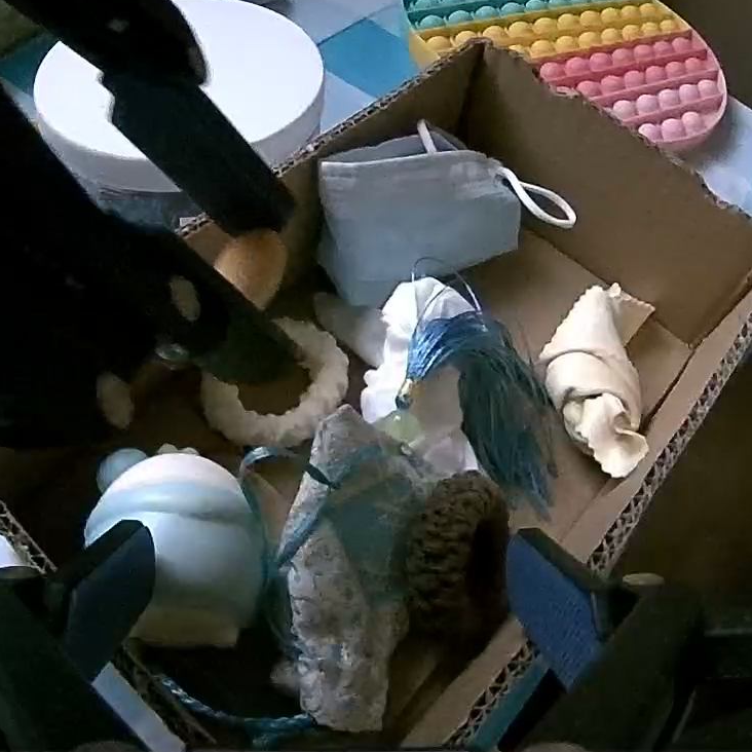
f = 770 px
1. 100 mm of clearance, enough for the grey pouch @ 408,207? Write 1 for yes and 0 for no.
1
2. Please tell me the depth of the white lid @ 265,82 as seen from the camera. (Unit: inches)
9.3 in
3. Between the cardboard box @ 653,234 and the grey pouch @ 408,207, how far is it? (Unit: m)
0.094 m
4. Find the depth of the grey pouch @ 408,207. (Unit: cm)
23.9 cm
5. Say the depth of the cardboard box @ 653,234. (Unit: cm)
25.8 cm
